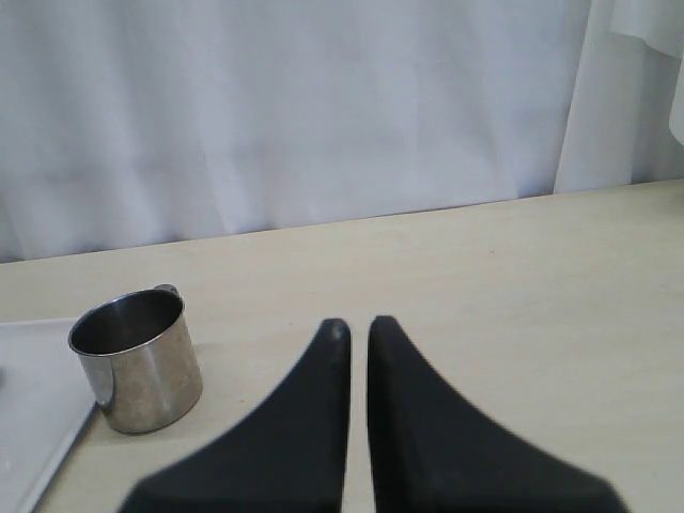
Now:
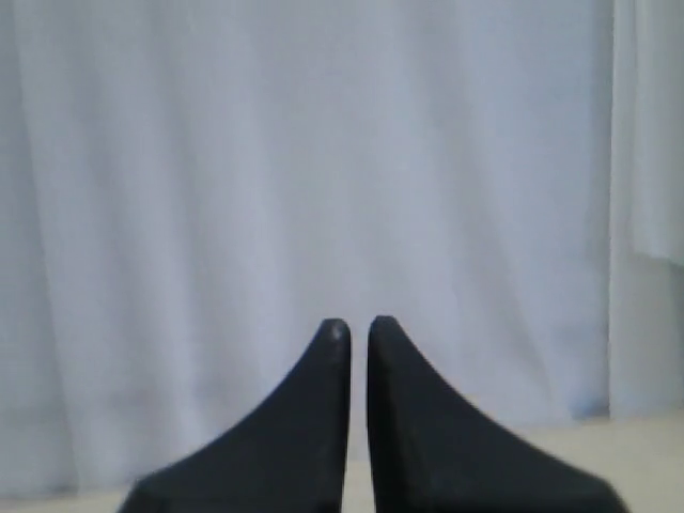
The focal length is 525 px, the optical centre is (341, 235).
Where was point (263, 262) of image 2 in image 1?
[203, 33]
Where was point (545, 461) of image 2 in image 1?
on the gripper
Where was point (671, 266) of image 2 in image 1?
[645, 50]
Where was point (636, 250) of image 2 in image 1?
[613, 31]
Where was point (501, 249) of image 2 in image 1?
[472, 26]
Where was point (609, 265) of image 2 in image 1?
[583, 48]
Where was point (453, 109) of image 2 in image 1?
out of view
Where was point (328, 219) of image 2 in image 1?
out of view
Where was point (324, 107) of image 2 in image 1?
out of view
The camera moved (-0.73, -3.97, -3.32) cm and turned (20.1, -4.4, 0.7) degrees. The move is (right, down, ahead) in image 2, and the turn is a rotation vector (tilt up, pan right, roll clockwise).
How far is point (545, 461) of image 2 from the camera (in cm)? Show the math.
Match in image 1: it moves with the camera, so can't triangulate
Depth ≈ 6.2 cm
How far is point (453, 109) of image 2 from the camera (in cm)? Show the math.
Match in image 1: out of view, so can't triangulate
Depth ≈ 66.1 cm
